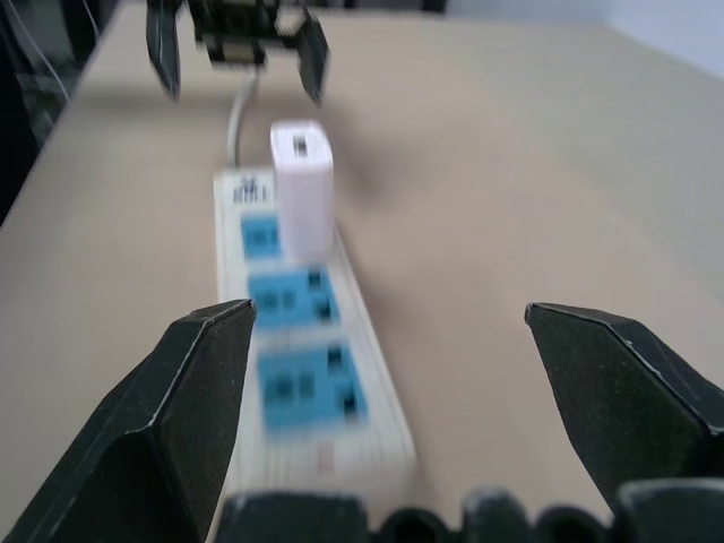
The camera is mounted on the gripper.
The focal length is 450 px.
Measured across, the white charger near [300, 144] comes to 2.4 cm.
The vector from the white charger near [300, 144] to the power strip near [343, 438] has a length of 12.1 cm.
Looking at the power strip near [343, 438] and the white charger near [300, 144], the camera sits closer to the power strip.
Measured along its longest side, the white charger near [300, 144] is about 6.3 cm.
